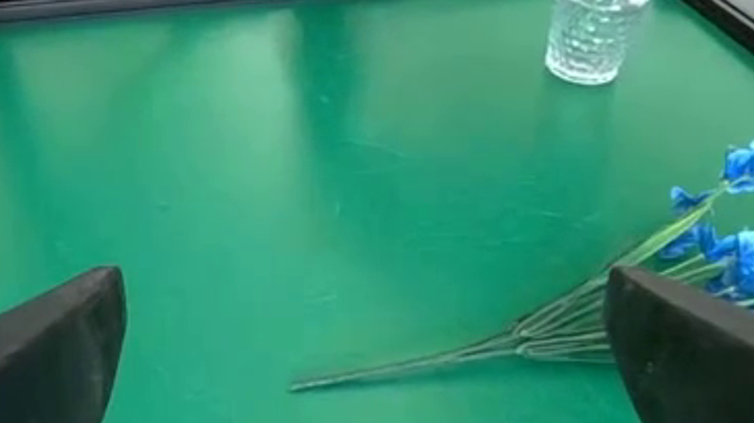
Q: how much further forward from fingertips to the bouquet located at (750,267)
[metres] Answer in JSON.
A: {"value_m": 0.219}
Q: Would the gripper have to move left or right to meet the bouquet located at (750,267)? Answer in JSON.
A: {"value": "right"}
